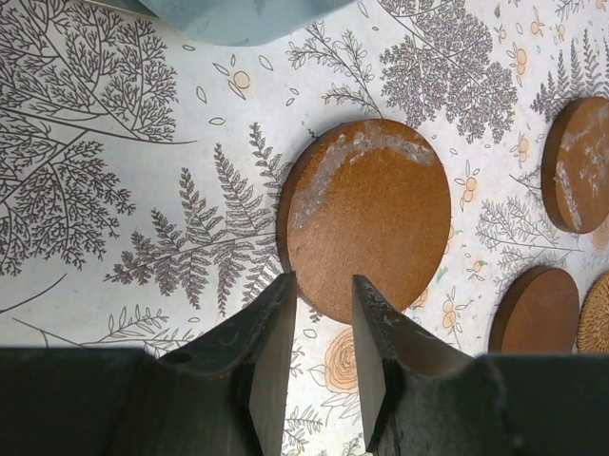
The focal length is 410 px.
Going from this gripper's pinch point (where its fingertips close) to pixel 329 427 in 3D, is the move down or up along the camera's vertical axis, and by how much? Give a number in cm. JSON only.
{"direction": "down", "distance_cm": 9.4}

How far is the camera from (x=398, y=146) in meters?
0.213

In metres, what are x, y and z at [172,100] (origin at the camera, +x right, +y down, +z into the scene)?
(-0.053, -0.051, 0.168)

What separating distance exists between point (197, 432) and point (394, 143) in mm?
185

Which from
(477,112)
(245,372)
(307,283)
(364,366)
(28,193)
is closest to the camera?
(245,372)

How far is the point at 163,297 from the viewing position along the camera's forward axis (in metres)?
0.177

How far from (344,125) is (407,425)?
6.39 inches

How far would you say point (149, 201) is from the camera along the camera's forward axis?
16.9cm

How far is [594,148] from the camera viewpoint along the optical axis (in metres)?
0.310

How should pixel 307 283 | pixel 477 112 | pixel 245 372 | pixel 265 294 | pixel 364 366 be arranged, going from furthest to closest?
pixel 477 112, pixel 307 283, pixel 265 294, pixel 364 366, pixel 245 372

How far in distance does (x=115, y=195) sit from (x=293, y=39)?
0.104 metres

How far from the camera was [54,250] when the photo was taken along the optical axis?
155 millimetres

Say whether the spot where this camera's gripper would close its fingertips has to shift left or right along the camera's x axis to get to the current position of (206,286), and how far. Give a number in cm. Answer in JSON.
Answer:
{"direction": "left", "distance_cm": 5.0}

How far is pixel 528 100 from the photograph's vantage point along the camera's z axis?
279mm

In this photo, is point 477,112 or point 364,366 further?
point 477,112

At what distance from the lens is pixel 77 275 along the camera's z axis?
0.526ft

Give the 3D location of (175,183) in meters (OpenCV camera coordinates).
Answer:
(-0.053, -0.018, 0.173)

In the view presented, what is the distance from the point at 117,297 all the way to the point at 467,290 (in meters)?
0.217

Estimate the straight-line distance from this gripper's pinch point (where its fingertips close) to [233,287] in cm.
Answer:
5.9

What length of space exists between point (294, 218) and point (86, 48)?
0.103 meters

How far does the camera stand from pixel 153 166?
0.168 m

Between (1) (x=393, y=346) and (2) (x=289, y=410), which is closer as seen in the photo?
(1) (x=393, y=346)

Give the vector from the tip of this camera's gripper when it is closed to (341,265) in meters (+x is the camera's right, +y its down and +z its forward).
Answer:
(0.012, -0.001, 0.057)

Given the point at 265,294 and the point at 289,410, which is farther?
the point at 289,410

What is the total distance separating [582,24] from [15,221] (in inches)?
15.03

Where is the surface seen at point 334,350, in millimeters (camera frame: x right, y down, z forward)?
(17, 68, 226)

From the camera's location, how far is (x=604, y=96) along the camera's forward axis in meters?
0.330
